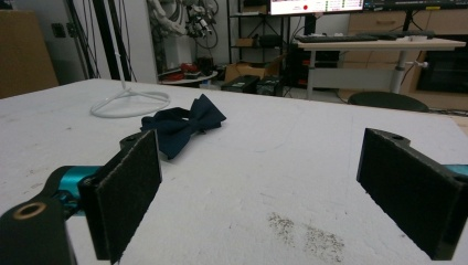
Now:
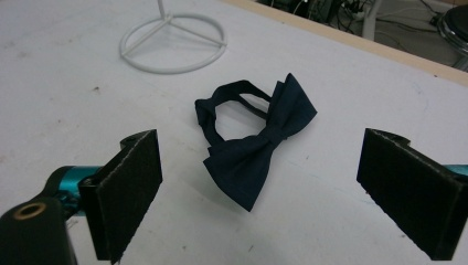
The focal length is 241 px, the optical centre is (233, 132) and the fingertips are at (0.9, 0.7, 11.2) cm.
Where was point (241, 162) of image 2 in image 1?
[168, 135]
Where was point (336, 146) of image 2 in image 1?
[240, 133]
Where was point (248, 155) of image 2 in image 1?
[172, 131]
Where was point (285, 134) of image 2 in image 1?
[200, 123]
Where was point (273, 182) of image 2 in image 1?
[193, 150]
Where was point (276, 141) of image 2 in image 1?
[193, 125]
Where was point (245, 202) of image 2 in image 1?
[169, 154]
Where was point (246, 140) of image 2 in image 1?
[172, 122]
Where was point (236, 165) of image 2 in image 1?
[164, 135]
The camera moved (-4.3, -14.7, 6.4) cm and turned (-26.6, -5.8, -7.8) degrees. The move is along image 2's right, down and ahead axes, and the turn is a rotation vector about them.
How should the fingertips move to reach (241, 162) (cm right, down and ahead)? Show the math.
In image 1: (168, 135)
Lens distortion: small
With the camera's turn undone = (168, 135) rotated by (26.6, 5.8, 7.8) degrees = (196, 8)
Disparity in y = 8 − 162 = -154 px
Pixels from centre = 8 − 132 = -124 px
Depth = (focal length × move down − pixels from centre × move ahead) / disparity = (241 × (-14.7) − (-124) × 6.4) / (-154) = (-3542.7 − (-793.6)) / (-154) = -2749.1 / (-154) = 17.9 cm
Right of the camera = (x − centre x) × depth / focal length = (241 − 233) × 17.9 / 241 = 0.6 cm
Down from the camera = (y − centre y) × depth / focal length = (162 − 132) × 17.9 / 241 = 2.2 cm
Offset = (right, down, depth) − fingertips = (0.6, 2.2, 17.9) − (0.9, 0.7, 11.2) = (-0.3, 1.5, 6.7) cm
Would the fingertips close on that exact spot? no
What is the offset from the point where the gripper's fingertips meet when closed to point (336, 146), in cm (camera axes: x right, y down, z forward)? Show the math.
In image 1: (240, 133)
Lens distortion: small
With the camera's turn undone = (240, 133) rotated by (26.6, 5.8, 7.8) degrees = (275, 15)
Disparity in y = 15 − 146 = -131 px
Pixels from centre = 15 − 132 = -117 px
Depth = (focal length × move down − pixels from centre × move ahead) / disparity = (241 × (-14.7) − (-117) × 6.4) / (-131) = (-3542.7 − (-748.8)) / (-131) = -2793.9 / (-131) = 21.3 cm
Right of the camera = (x − centre x) × depth / focal length = (336 − 233) × 21.3 / 241 = 9.1 cm
Down from the camera = (y − centre y) × depth / focal length = (146 − 132) × 21.3 / 241 = 1.2 cm
Offset = (right, down, depth) − fingertips = (9.1, 1.2, 21.3) − (0.9, 0.7, 11.2) = (8.2, 0.5, 10.1) cm
Would the fingertips close on that exact spot? no
